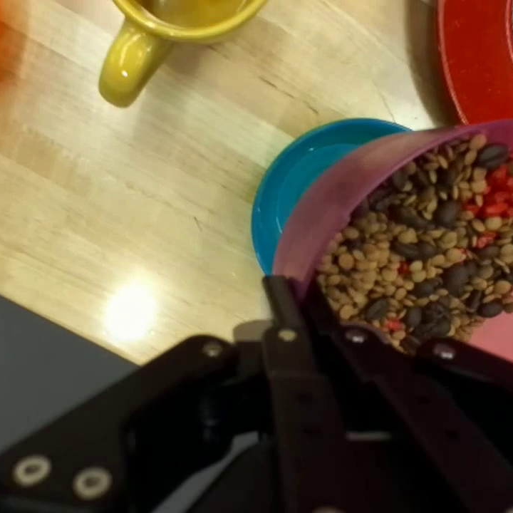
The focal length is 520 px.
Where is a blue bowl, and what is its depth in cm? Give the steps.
Position in the image: (329, 141)
Opposite edges: (252, 236), (367, 118)
Span in pixels = √((367 - 252)² + (236 - 118)²) = 165 px
True span ≈ 9.6 cm
Distance = focal length × true span / span in pixels = 520 × 9.6 / 165 = 30.3 cm
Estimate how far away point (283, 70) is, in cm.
33.0
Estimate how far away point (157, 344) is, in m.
0.398
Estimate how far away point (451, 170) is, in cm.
19.1
